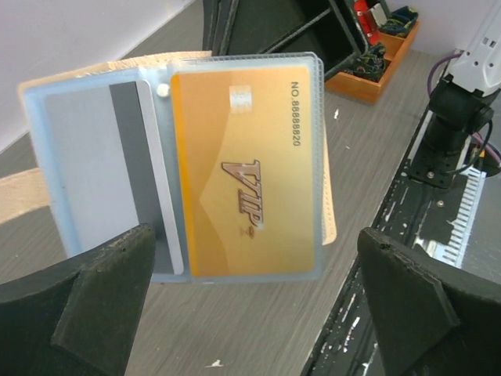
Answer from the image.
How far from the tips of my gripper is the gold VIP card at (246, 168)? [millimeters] 30 millimeters, roughly.
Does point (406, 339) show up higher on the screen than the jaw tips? No.
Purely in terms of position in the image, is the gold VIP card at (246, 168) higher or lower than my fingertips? The gold VIP card at (246, 168) is higher in the image.
